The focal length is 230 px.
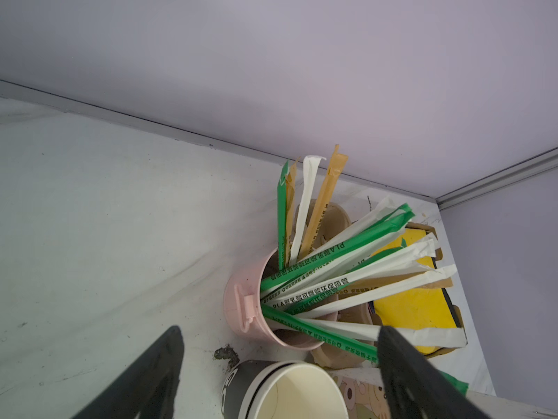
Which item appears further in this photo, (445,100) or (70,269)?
(445,100)

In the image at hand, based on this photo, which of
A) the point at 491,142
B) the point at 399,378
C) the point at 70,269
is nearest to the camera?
the point at 399,378

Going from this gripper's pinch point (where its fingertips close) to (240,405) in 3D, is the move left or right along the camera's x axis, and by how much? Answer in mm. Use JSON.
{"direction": "left", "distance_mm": 33}

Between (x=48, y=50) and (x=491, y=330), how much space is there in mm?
944

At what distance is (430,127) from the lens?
1.328 feet

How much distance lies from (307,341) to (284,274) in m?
0.06

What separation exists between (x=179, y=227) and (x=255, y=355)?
18.2cm

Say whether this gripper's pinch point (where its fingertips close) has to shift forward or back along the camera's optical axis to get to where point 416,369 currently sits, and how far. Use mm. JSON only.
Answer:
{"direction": "back", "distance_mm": 25}

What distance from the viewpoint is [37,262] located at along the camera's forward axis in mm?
239

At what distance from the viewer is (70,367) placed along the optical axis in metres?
0.23

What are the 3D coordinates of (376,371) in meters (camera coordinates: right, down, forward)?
(0.109, 0.168, 0.262)

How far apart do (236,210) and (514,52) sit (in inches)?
16.14

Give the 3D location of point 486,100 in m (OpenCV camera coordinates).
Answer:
(0.321, -0.158, 0.355)

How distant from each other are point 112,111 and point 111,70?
63 millimetres

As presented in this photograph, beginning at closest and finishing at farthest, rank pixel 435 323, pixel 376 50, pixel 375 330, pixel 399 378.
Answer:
pixel 399 378 → pixel 375 330 → pixel 376 50 → pixel 435 323

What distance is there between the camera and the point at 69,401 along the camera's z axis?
21.8cm

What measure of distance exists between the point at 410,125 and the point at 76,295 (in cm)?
50.7

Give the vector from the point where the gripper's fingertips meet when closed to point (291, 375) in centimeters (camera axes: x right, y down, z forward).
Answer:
(1.0, 8.9, 11.7)

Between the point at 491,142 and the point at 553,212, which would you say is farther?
the point at 553,212

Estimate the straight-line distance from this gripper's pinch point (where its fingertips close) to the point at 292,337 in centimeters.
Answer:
17.6

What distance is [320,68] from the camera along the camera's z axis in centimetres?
29.6

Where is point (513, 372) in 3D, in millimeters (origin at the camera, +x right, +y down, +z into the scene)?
(532, 346, 527)

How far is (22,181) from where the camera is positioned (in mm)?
255

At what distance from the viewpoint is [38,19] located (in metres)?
0.24

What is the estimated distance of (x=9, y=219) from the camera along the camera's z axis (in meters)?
0.24

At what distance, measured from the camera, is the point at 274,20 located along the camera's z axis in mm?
244

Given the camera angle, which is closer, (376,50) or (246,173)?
(376,50)
